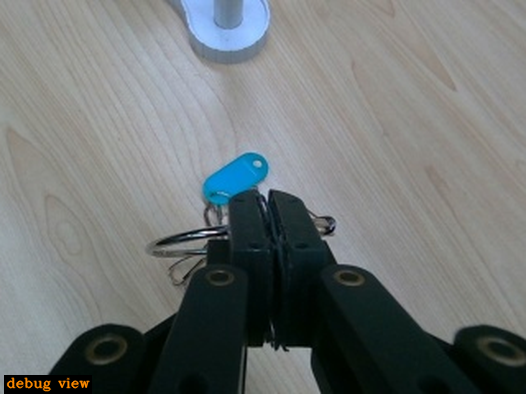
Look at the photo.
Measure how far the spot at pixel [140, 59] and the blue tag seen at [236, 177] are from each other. 11.1 centimetres
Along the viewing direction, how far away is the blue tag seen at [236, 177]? 23.2 centimetres
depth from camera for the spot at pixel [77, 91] 23.7 centimetres
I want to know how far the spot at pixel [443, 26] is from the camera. 27.4 centimetres
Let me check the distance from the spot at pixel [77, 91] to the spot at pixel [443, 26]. 26.8 centimetres
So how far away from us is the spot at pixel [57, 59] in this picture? 24.0 centimetres
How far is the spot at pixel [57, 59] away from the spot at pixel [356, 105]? 21.2 centimetres
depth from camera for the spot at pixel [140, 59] 24.6 centimetres
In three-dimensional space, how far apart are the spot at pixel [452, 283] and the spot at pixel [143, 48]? 26.0 centimetres
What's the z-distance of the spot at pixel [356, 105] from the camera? 25.4 centimetres
